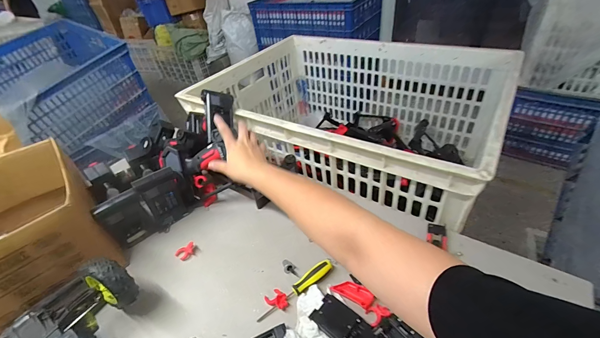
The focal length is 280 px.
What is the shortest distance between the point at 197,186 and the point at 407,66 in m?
0.831

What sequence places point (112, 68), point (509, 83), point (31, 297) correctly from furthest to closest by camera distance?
point (112, 68)
point (509, 83)
point (31, 297)

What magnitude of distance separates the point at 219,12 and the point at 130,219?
2.500 meters

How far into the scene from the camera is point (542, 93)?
1454 millimetres

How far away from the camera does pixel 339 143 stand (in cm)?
58.5

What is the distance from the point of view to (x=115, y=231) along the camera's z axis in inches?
22.02

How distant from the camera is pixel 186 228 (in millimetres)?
638

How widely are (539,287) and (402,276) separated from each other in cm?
38.2

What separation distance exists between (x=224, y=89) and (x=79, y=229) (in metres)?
0.634

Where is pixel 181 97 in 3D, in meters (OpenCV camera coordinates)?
(-0.355, -0.214, 0.838)

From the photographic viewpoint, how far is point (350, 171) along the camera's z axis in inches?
25.23

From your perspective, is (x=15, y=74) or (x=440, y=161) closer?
(x=440, y=161)

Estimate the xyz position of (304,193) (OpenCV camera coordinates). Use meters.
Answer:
(0.006, 0.033, 0.380)

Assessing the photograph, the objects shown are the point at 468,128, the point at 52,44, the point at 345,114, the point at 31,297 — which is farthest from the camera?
the point at 52,44

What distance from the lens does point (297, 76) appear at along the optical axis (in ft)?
4.271

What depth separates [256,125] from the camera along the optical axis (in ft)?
2.344

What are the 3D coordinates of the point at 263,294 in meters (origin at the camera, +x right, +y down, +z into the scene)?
(-0.064, 0.221, 0.493)

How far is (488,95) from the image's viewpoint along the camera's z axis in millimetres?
901

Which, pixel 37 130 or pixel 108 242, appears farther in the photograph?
pixel 37 130

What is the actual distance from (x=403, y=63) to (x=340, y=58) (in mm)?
255

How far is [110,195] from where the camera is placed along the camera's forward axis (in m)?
0.596

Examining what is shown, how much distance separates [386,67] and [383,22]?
59.51 inches

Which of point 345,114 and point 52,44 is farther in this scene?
point 52,44
